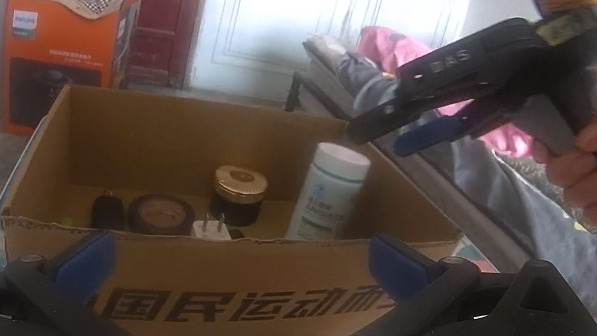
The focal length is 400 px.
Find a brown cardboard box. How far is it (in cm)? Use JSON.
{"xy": [231, 270], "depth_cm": 20.9}
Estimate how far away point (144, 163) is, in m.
0.397
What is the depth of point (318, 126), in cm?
42.4
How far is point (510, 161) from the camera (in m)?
0.587
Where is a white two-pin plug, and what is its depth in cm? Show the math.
Pixel: (210, 228)
Opposite edges: (192, 224), (228, 231)
Size in the image = sqrt((228 - 192)^2 + (231 - 224)^2) = 37 px
Physical size ≈ 2.9 cm
Distance = focal length * physical size / size in the image = 400 * 2.9 / 37 = 31.4 cm
